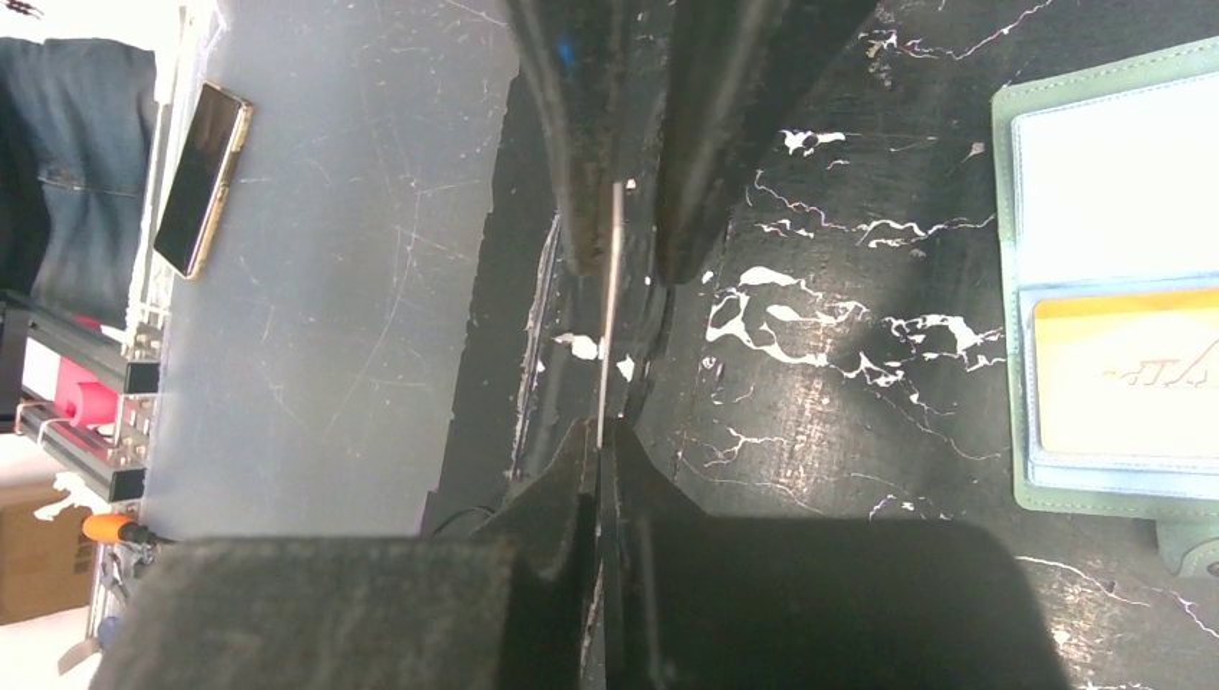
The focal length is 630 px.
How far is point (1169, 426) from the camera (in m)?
0.20
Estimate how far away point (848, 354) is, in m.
0.27
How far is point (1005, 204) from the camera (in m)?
0.23
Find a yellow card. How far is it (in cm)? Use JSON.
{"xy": [1127, 348], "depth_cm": 21.0}
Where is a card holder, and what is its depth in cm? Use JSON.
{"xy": [1106, 140], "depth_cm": 21.1}
